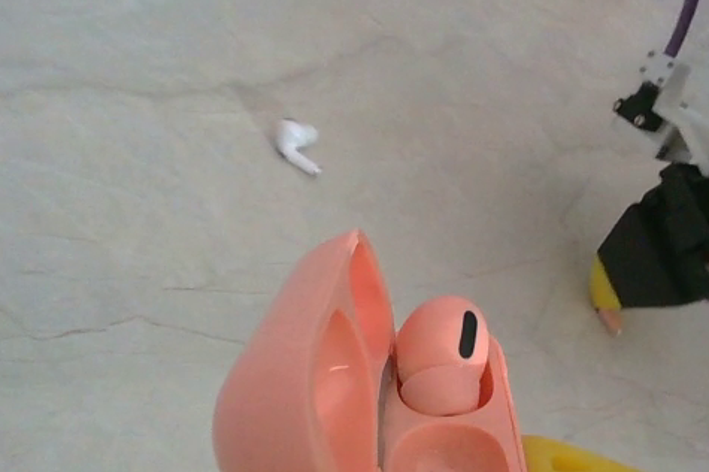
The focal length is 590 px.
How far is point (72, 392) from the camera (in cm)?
21.0
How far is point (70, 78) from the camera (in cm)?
26.8
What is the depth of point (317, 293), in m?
0.07
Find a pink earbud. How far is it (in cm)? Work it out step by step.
Location: (442, 348)
Edge pixels: (396, 356), (487, 356)
Span in pixels = 487 - 396 = 91 px
Real span ≈ 1.4 cm
Distance from the camera = focal length · real span / span in pixels = 590 · 1.4 / 91 = 9.1 cm
